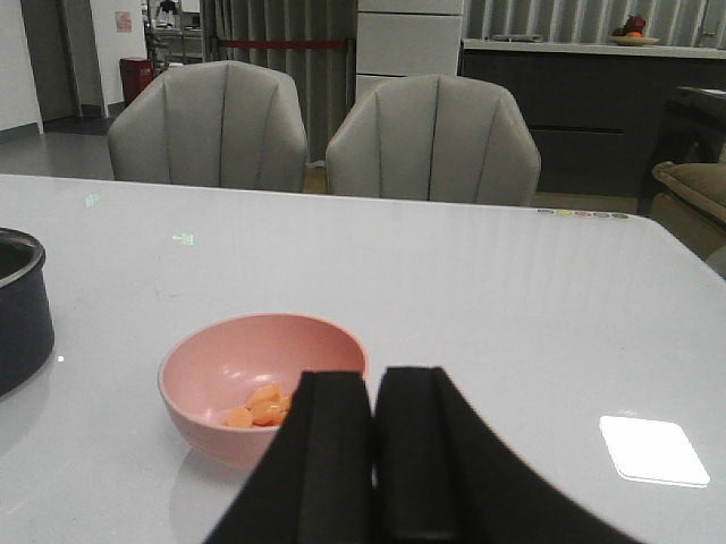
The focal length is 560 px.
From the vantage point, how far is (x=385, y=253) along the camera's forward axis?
713 millimetres

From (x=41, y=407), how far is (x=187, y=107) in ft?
3.693

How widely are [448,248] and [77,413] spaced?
1.551 ft

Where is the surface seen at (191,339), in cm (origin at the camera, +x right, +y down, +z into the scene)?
(-12.1, 5.8, 40.1)

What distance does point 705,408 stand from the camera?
0.442 meters

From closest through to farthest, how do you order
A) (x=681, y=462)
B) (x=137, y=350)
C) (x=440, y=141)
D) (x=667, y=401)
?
(x=681, y=462)
(x=667, y=401)
(x=137, y=350)
(x=440, y=141)

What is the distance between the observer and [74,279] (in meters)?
0.610

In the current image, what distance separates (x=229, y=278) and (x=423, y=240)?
271 mm

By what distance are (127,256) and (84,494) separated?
1.245 ft

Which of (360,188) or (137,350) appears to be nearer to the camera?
(137,350)

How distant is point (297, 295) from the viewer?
59.7cm

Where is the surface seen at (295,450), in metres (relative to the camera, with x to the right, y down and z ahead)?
(-0.010, 0.029, 0.085)

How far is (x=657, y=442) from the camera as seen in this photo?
0.403 metres

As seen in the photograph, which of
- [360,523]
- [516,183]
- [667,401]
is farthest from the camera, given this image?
[516,183]

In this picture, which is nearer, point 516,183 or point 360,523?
point 360,523

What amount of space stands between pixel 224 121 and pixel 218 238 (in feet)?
2.555

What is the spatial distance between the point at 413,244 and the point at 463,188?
629 mm

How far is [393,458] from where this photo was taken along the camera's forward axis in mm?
89

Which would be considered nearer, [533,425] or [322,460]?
[322,460]

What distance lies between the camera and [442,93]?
134.2cm

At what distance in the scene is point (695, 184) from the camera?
1.466m

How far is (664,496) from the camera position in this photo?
35.5cm

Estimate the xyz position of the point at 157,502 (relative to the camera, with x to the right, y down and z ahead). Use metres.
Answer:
(-0.121, 0.145, 0.336)
